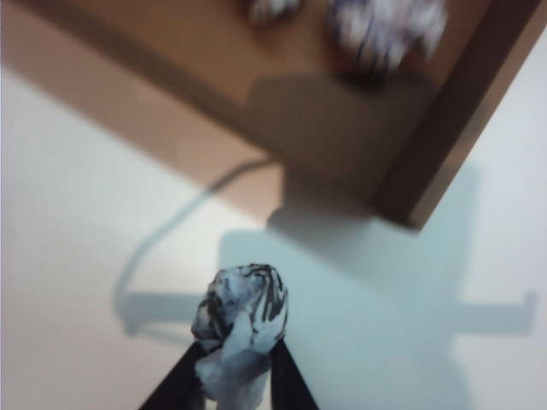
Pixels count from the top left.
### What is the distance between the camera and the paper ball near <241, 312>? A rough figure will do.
It's about 93 mm away.

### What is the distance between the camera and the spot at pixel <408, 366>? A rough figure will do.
It's about 176 mm away.

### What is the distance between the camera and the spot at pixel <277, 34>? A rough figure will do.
It's about 170 mm away.

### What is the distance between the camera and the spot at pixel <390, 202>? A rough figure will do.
It's about 140 mm away.

